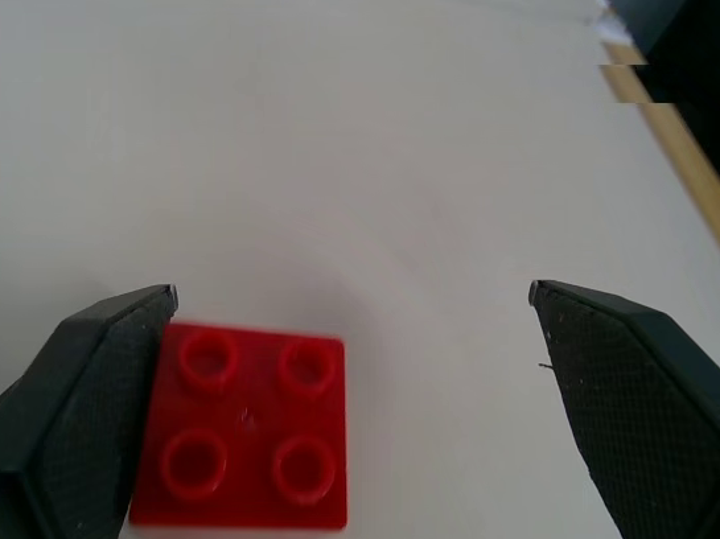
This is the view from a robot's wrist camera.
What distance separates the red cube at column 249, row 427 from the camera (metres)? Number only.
0.086
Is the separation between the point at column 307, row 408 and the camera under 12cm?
Yes
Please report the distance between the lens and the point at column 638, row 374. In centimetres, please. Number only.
7.1
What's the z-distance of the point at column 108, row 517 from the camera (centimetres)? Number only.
6.9
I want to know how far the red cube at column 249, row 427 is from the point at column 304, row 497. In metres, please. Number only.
0.015
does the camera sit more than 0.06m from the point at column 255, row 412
Yes
